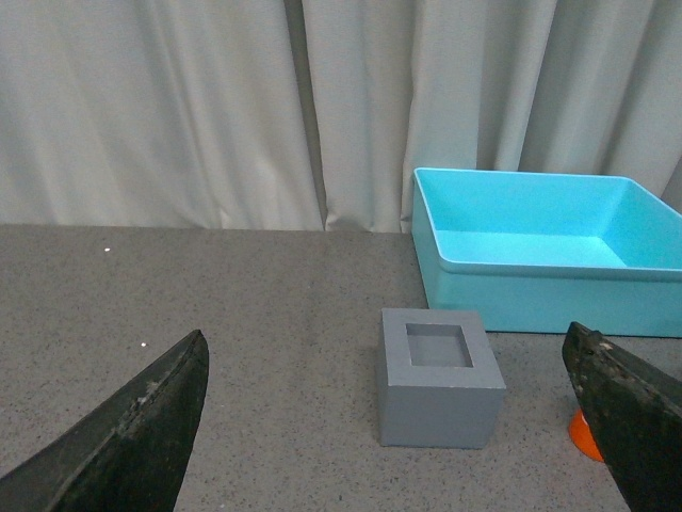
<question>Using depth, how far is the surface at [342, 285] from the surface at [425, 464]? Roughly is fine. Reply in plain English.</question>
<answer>About 25 cm apart.</answer>
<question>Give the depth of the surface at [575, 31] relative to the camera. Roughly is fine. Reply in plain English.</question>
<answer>Roughly 54 cm from the viewpoint.</answer>
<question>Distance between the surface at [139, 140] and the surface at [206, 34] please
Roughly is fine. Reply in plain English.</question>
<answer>approx 17 cm</answer>
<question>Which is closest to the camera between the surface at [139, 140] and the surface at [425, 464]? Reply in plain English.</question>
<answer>It looks like the surface at [425, 464] is nearer.</answer>
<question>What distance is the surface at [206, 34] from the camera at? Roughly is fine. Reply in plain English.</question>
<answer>About 51 cm from the camera.</answer>
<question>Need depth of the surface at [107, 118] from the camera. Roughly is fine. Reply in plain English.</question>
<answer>I'd estimate 56 cm.</answer>
